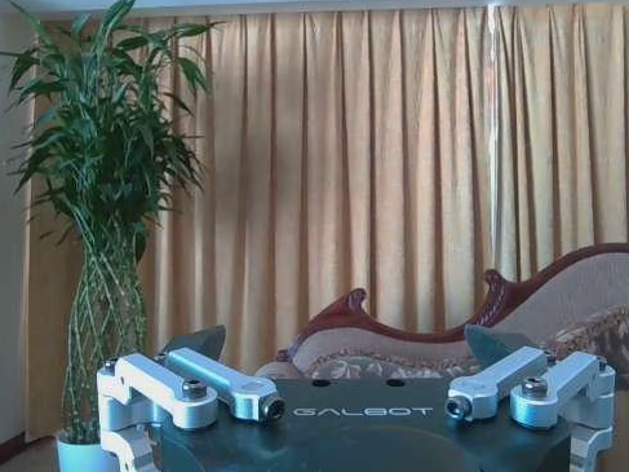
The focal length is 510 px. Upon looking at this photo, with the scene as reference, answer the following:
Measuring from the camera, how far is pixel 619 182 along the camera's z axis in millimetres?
2629

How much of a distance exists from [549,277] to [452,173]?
791 millimetres

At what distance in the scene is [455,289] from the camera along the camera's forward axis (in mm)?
2647

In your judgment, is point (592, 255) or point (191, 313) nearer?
point (592, 255)

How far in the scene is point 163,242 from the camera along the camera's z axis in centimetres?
277.8

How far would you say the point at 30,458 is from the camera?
2647 mm

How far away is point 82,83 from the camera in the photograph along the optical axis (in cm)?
200.2

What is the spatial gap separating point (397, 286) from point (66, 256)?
1834mm

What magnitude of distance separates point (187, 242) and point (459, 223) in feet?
4.75

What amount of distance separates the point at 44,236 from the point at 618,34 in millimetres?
3288

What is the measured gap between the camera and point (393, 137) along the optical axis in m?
2.69

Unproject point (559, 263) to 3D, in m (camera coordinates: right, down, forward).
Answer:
(1.024, 0.113, 2.108)

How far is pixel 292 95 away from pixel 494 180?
1.17m

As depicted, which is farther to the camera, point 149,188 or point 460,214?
point 460,214

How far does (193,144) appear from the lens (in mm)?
2762

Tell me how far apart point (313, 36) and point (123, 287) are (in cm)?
165.2

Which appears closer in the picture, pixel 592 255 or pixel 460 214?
pixel 592 255

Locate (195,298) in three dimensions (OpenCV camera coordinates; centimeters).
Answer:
(-63.7, 33.2, 275.4)

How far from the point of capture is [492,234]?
2.64m

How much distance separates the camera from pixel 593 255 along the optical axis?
6.847ft

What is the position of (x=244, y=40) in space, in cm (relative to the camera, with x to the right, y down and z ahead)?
(-38.6, -107.9, 277.8)
